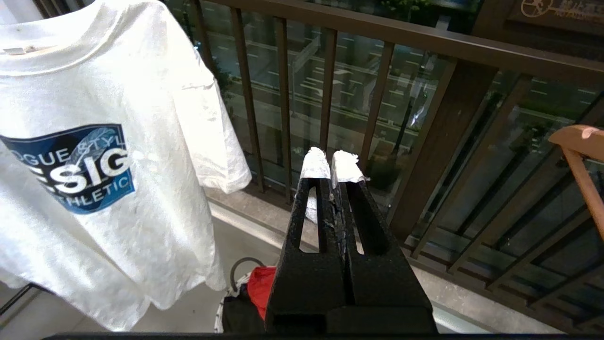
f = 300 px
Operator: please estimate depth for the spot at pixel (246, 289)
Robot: It's about 98 centimetres away.
